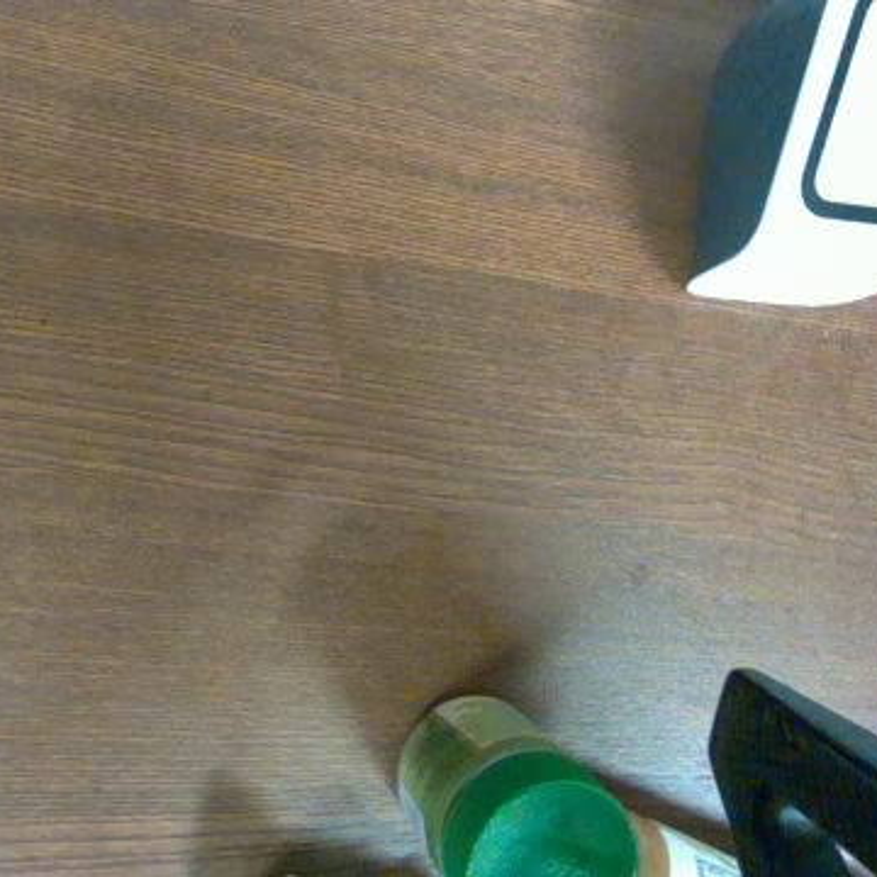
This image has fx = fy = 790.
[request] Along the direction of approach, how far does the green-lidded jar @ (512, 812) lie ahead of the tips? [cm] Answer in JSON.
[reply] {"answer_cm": 11.6}
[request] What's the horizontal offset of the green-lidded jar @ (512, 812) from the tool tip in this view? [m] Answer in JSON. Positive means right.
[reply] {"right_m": 0.063}
